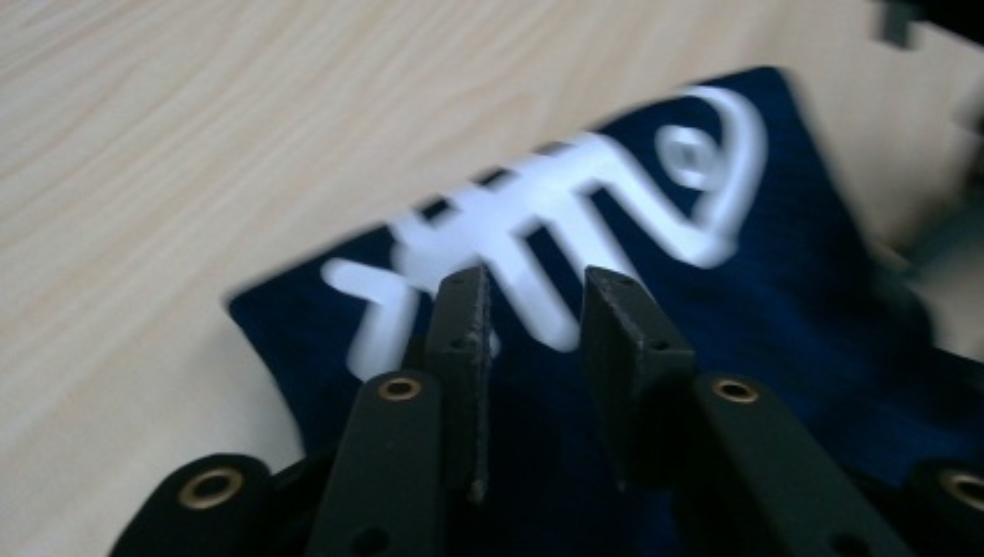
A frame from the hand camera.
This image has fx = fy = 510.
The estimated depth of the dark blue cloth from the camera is 136mm.
